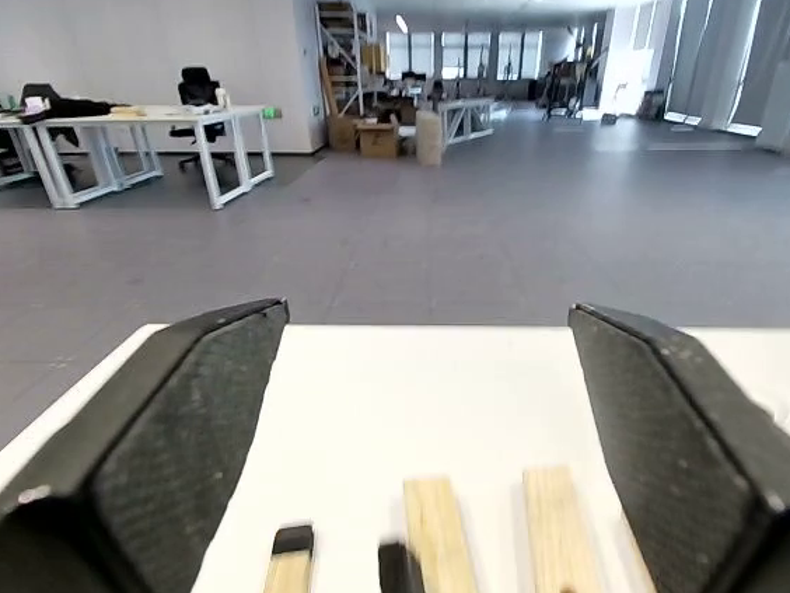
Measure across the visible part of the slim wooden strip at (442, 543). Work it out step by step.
True size ≈ 3.4 cm
Edge pixels: (413, 550), (464, 538)
Apparent size = sqrt((464 - 413)^2 + (550 - 538)^2) = 52 px
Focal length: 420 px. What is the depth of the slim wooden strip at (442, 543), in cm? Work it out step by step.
Depth = focal length * true size / apparent size = 420 * 3.4 / 52 = 27.5 cm
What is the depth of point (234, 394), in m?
0.075
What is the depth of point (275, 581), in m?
0.262
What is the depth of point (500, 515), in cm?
31.2
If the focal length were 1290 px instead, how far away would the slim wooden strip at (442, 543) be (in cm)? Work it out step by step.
Depth = focal length * true size / apparent size = 1290 * 3.4 / 52 = 84.3 cm
